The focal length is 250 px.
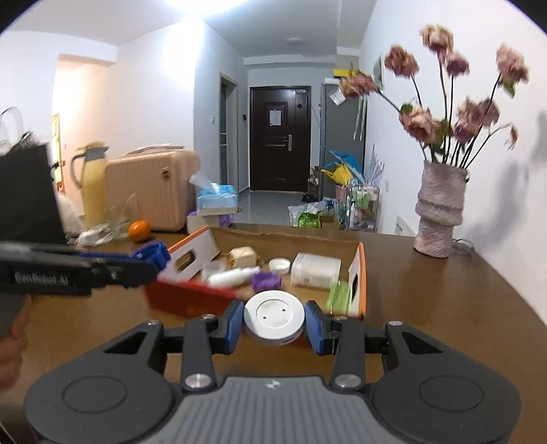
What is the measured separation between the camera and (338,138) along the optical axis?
2815 millimetres

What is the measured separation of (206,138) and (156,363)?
3378 mm

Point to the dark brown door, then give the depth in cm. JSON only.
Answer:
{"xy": [275, 118], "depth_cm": 442.1}

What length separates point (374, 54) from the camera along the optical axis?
1.858m

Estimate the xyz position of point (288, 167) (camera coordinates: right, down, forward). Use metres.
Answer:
(0.271, -1.535, 4.742)

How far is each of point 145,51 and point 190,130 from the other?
1.436m

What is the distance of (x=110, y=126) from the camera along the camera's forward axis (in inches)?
105.32

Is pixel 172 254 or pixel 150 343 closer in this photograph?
pixel 150 343

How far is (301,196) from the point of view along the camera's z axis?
4.607 meters

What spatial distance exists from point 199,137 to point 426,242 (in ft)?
9.506

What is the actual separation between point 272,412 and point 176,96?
10.570ft

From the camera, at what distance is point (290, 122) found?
14.473ft

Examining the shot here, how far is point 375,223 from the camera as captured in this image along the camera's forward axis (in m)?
2.096

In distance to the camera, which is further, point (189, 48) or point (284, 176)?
point (284, 176)

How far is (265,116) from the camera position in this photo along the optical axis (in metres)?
4.438

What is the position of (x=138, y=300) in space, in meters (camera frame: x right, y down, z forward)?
(-0.240, 0.095, 0.398)

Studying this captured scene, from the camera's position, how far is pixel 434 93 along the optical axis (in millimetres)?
859

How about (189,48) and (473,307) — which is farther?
(189,48)
